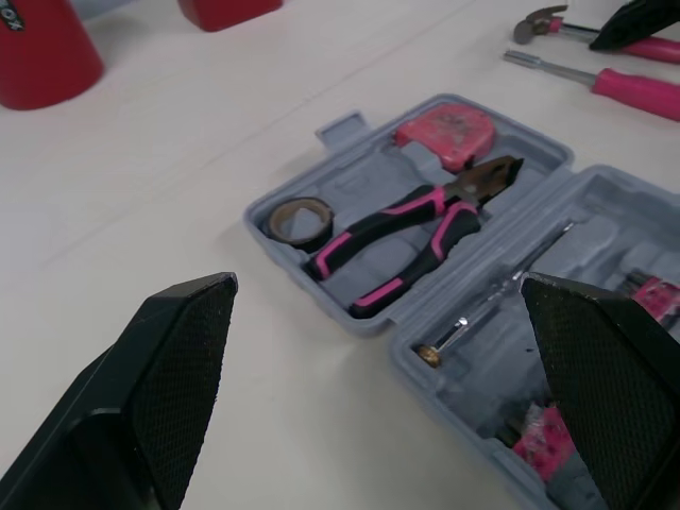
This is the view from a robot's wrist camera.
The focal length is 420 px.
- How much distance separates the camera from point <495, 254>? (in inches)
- Close to 9.0 in.
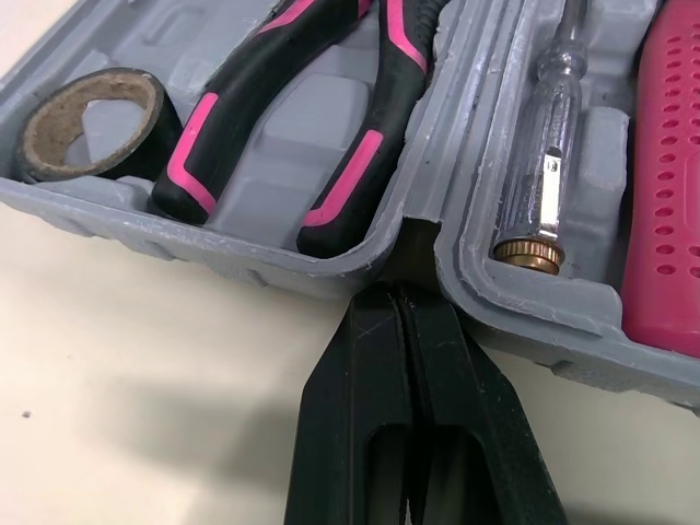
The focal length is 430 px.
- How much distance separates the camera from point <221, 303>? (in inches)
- Close to 4.0 in.
